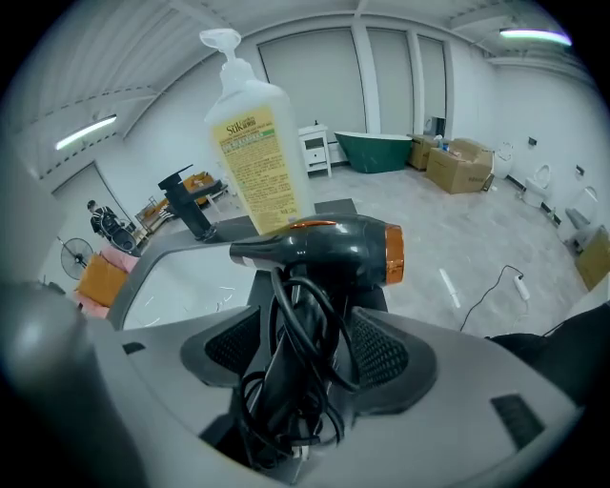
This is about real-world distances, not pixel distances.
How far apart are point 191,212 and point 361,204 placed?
1.62 m

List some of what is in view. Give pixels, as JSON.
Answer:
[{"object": "hair dryer", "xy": [334, 250]}]

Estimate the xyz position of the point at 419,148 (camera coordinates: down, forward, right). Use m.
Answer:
(-1.375, 1.623, 1.688)

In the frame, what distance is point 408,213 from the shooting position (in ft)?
4.33

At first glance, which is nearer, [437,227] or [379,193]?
[437,227]

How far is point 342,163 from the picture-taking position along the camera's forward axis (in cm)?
249.6

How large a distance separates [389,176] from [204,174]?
3588mm

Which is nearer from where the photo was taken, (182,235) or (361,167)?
(182,235)

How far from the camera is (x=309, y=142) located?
198.1 cm

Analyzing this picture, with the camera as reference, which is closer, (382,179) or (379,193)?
(379,193)

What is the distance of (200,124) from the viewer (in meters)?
1.93

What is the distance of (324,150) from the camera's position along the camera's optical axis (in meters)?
1.98

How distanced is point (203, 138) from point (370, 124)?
123.71 inches

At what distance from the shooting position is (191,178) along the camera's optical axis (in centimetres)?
254.1

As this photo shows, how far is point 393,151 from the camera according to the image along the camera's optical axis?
69.62 inches

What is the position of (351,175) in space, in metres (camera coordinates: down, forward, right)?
(-1.019, 2.145, 0.698)

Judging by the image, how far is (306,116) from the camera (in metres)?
2.06

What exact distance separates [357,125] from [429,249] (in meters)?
2.42
